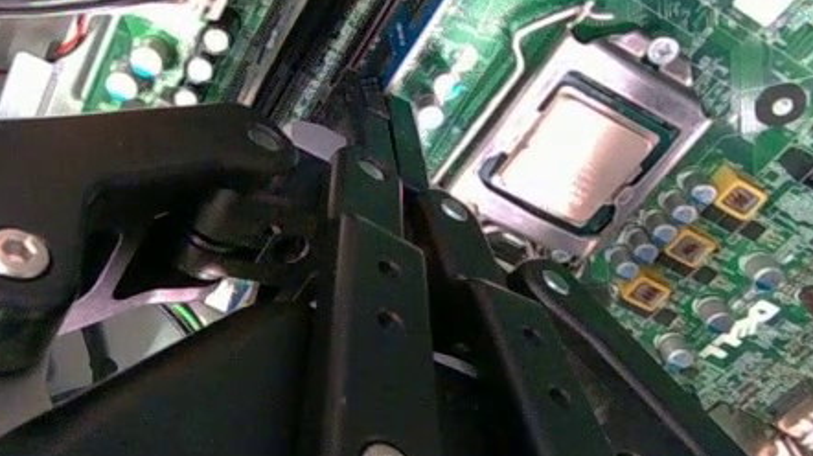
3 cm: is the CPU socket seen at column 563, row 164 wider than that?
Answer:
Yes
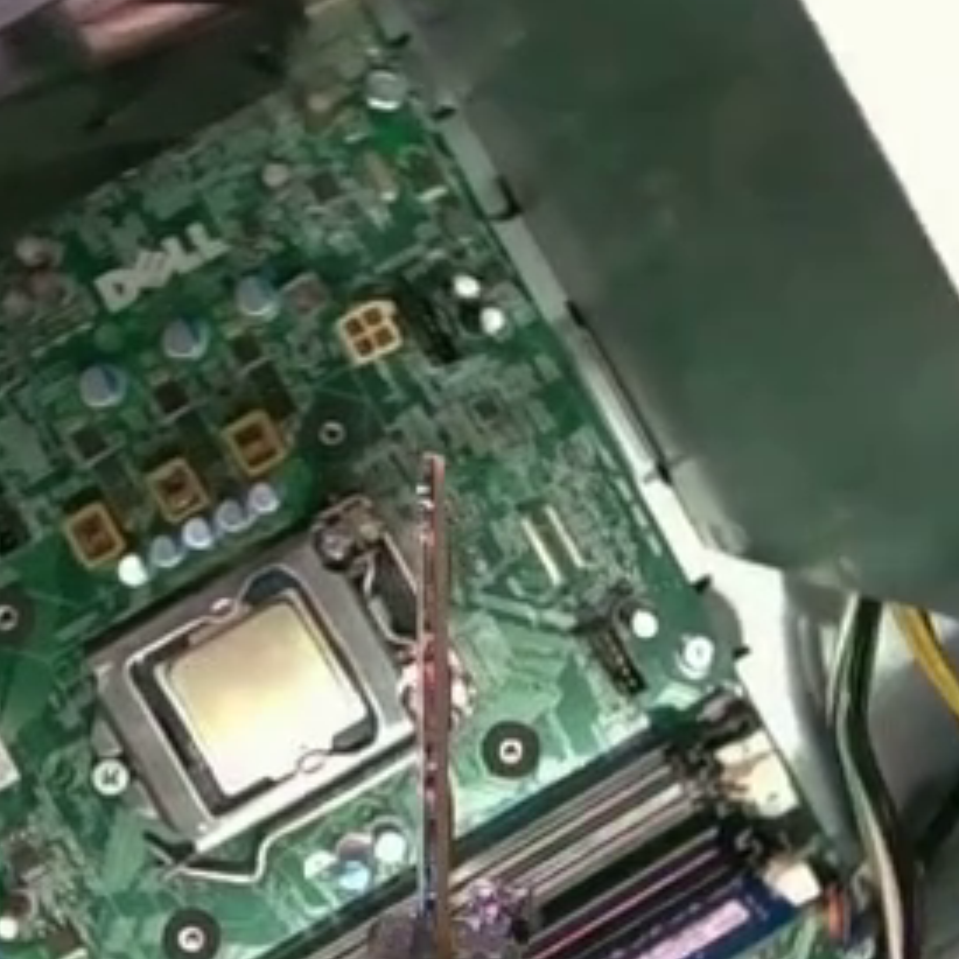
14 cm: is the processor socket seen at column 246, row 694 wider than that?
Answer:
No
